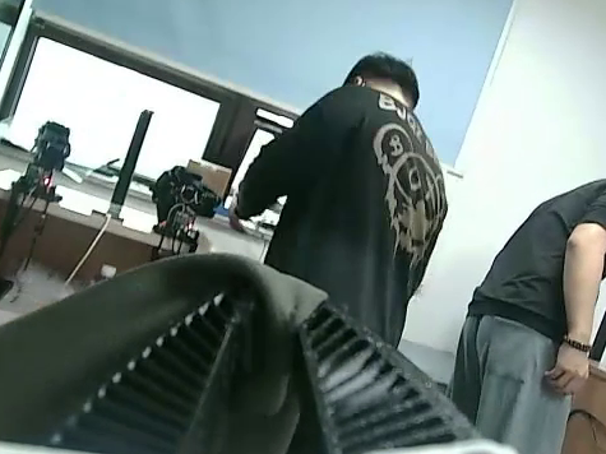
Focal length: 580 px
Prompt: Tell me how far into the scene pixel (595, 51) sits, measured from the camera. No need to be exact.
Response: 2.8 meters

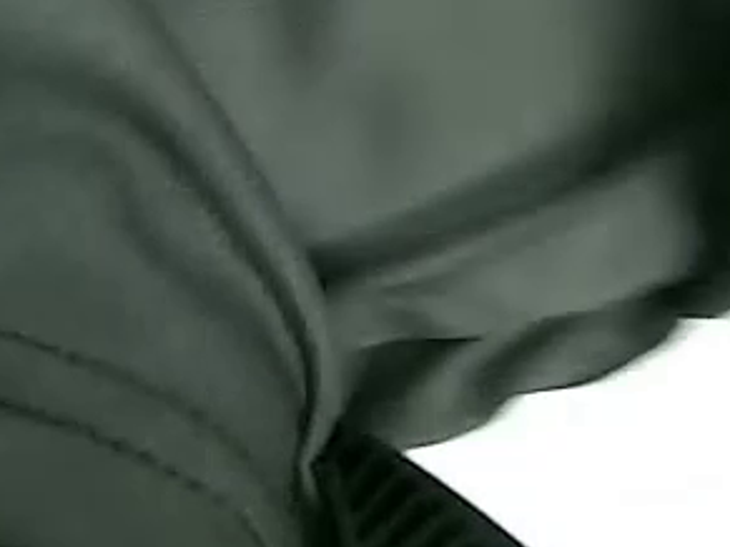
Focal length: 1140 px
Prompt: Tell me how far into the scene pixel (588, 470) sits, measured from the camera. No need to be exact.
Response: 0.2 meters

